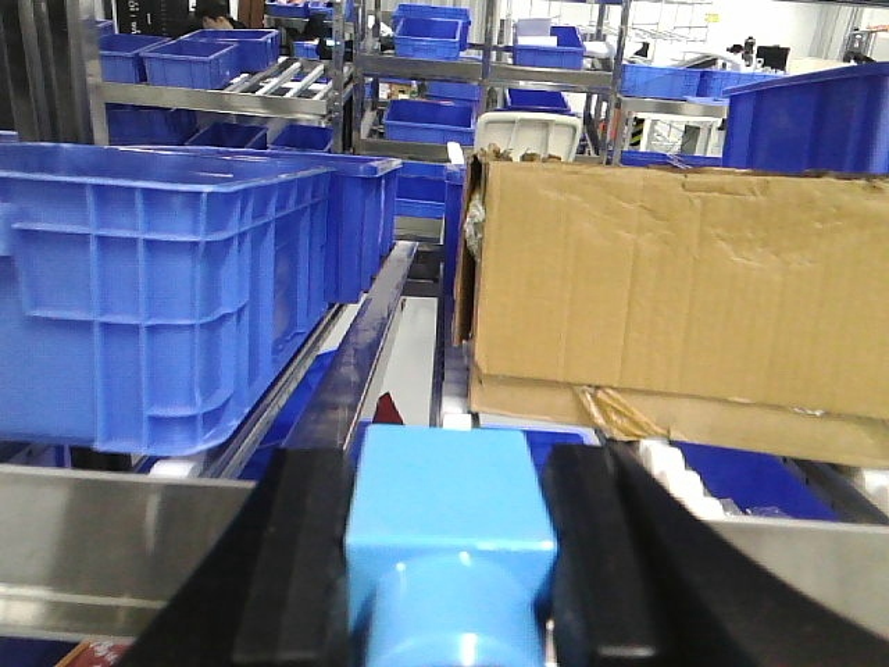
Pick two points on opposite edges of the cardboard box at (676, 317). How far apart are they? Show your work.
Physical span ≈ 18.6 cm
Edges: (669, 431), (685, 172)
Span in the image = √((685 - 669)² + (431 - 172)²) = 259 px
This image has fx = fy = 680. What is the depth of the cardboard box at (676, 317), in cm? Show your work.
Distance = focal length · physical span / span in the image = 680 · 18.6 / 259 = 48.8 cm
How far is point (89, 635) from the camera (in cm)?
32.6
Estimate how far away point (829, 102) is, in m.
0.861
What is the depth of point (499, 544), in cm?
9.2
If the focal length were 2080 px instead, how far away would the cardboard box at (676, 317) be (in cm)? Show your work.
Distance = focal length · physical span / span in the image = 2080 · 18.6 / 259 = 149.4 cm
